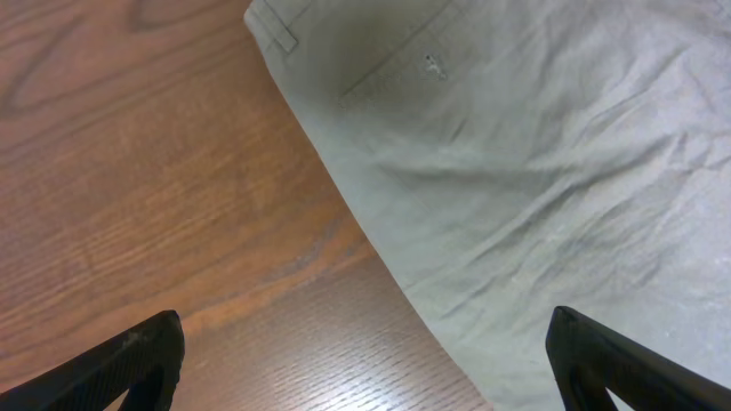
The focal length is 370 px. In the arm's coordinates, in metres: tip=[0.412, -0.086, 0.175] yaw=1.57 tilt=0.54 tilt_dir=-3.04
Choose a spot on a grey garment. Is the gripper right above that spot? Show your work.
Grey garment: at (516, 120)
Where the gripper would land: (378, 277)
Error right in the picture ≈ 0.095 m
Error up in the picture ≈ 0.108 m
Picture right, in the arm's axes = (cos(yaw), sin(yaw)) = (cos(1.57), sin(1.57)) = (0.001, 1.000)
Picture up, in the arm's axes = (-sin(yaw), cos(yaw)) = (-1.000, 0.001)
Move = error right * picture right + error up * picture up = 0.095 * (0.001, 1.000) + 0.108 * (-1.000, 0.001) = (-0.108, 0.095) m
New position = tip + move = (0.412, -0.086) + (-0.108, 0.095) = (0.304, 0.009) m
Length of the move = sqrt((-0.108)^2 + 0.095^2) = 0.144 m
Lined up (within 0.02 m)? 0.144 >= 0.02, so no
